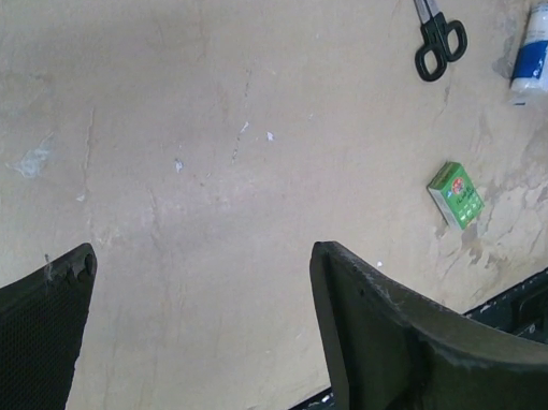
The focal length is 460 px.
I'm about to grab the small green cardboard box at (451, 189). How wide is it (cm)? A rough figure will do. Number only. 4
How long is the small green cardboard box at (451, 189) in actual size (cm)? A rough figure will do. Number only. 6
